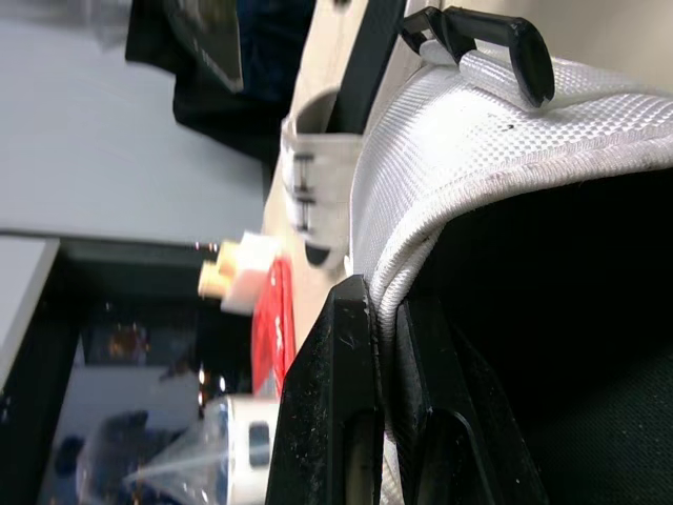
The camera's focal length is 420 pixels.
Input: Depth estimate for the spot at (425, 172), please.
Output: 8.3 cm
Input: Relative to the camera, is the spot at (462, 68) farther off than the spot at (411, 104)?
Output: No
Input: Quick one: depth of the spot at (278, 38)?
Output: 83.0 cm
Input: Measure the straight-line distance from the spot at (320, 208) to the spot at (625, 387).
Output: 24.0 cm
